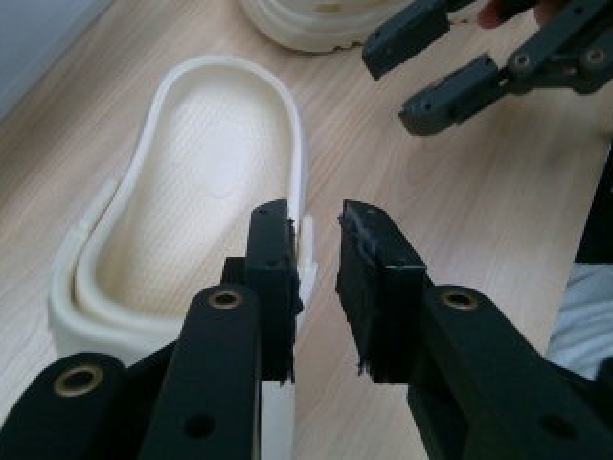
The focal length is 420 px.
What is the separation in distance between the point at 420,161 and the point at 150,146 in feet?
0.581

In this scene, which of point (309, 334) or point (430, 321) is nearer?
point (430, 321)

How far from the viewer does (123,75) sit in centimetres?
23.9

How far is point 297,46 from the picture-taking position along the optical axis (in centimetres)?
27.1

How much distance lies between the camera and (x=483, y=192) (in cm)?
29.3

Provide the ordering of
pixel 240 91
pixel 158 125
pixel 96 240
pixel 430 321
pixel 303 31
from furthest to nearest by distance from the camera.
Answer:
pixel 303 31
pixel 240 91
pixel 158 125
pixel 96 240
pixel 430 321

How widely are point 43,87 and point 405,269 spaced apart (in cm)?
23.8

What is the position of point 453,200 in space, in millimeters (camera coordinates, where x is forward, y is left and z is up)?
(283, -96, 20)

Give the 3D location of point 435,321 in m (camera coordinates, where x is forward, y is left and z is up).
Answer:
(0.070, -0.021, -0.015)

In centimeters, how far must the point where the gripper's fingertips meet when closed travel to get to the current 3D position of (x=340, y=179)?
15.5

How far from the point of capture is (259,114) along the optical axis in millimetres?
220

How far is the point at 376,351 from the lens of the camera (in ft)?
0.274

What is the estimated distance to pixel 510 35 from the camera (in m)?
0.347

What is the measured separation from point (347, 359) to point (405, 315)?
160mm

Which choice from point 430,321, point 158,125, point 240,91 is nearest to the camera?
point 430,321

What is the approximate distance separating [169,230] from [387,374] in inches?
5.57

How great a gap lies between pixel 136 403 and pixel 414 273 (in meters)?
0.052

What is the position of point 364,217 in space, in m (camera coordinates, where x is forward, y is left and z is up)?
(0.097, -0.013, 0.003)

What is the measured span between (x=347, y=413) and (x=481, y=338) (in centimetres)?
17.6

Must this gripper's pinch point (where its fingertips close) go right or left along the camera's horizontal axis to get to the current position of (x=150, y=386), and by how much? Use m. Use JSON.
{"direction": "left", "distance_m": 0.026}

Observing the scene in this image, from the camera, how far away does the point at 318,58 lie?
0.935 ft

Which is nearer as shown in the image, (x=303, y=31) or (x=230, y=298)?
(x=230, y=298)

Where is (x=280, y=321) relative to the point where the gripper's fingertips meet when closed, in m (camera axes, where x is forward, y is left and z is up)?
(-0.032, 0.006, -0.015)

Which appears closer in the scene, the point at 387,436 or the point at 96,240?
the point at 96,240

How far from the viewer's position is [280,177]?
0.716 ft

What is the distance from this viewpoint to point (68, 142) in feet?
0.716

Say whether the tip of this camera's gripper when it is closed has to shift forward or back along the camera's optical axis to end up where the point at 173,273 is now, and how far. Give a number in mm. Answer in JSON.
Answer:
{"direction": "forward", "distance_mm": 81}
